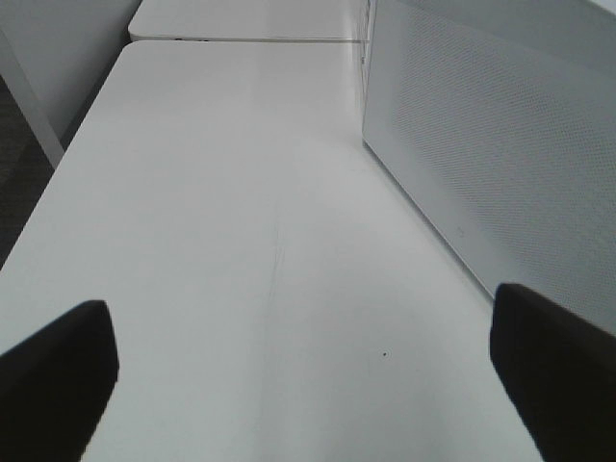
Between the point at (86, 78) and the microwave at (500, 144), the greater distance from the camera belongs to the point at (86, 78).
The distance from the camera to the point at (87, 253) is 0.46 m.
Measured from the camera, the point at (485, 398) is 0.36 m away.
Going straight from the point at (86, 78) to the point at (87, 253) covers 0.32 m.
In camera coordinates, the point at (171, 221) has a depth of 0.48 m.
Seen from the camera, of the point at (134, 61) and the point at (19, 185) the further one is the point at (19, 185).
